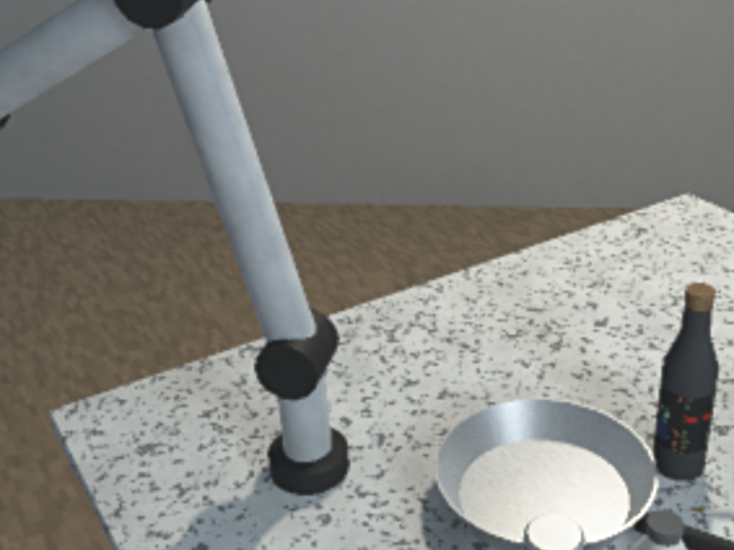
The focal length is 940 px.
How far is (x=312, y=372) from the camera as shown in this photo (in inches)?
38.32

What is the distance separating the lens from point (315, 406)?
40.24 inches

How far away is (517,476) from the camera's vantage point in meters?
1.054

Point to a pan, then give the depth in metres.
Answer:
(571, 478), 1.043 metres

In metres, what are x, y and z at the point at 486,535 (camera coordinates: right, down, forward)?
(0.121, 0.263, 0.942)

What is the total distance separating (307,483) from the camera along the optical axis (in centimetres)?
104.3

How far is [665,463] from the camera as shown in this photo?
103.2 centimetres

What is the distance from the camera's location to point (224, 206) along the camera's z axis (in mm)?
921

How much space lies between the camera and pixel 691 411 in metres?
0.986

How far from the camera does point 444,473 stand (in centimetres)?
102.5

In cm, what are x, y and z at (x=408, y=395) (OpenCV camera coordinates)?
(5.4, 15.5, 120.7)
